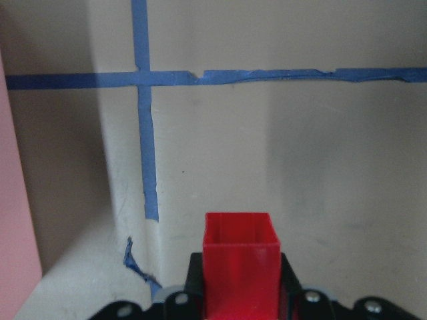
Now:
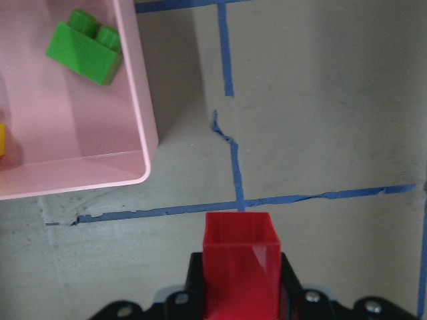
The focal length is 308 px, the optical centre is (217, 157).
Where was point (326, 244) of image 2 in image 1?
out of view
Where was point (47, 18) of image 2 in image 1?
out of view
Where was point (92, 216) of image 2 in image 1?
out of view
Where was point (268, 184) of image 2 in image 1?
out of view
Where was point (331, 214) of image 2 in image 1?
out of view
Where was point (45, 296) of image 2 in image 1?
out of view
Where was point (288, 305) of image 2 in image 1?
on the gripper
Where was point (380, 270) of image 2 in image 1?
out of view
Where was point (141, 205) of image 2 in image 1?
out of view
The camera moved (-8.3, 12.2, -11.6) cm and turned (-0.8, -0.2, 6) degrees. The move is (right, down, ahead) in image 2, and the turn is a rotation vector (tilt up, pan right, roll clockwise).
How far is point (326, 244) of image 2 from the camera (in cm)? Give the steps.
Match in image 1: out of view, so can't triangulate
Estimated depth ≈ 39.6 cm
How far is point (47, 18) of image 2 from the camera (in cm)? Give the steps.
Match in image 1: out of view, so can't triangulate
Estimated depth ≈ 32.5 cm
